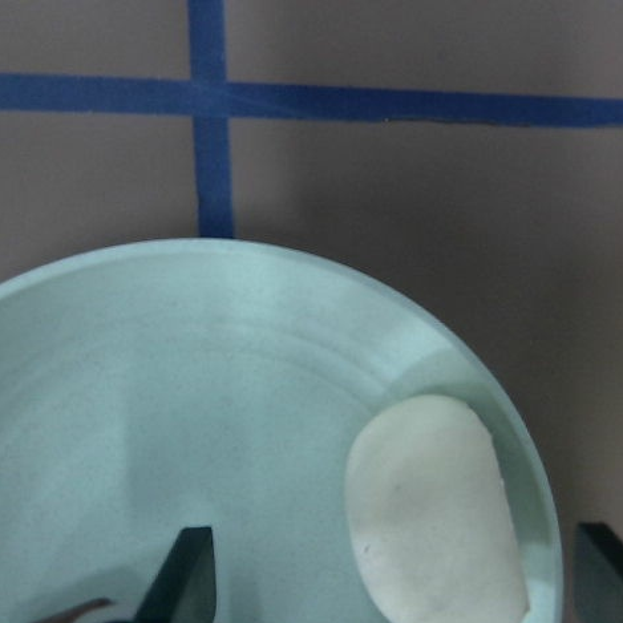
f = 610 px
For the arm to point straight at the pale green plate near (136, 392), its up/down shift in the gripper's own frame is 1.4 inches up.
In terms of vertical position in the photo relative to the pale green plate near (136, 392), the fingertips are further down.
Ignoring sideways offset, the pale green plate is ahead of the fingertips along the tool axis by 0.5 inches.
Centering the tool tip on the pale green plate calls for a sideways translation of 2.7 inches to the left.
